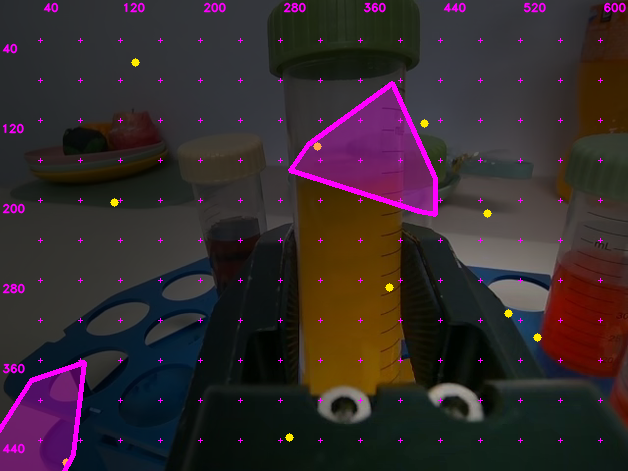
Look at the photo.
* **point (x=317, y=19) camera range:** 7.0 centimetres
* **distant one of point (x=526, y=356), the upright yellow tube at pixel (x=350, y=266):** the upright yellow tube at pixel (x=350, y=266)
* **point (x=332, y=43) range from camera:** 7.0 centimetres
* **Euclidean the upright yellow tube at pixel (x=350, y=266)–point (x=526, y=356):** 3.7 centimetres
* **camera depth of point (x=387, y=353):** 9.7 centimetres
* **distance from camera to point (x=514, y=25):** 41.1 centimetres
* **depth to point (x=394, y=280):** 9.1 centimetres
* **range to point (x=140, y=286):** 19.5 centimetres
